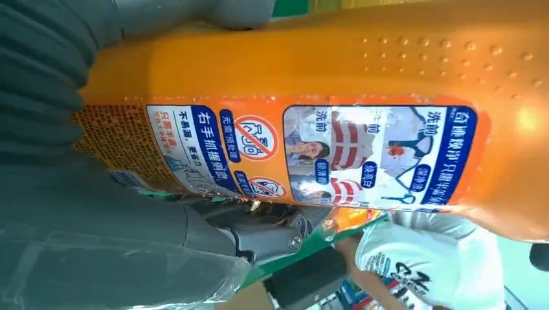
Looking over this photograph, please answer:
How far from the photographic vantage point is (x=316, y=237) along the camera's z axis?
732 millimetres

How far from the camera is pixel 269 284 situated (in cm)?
78.7
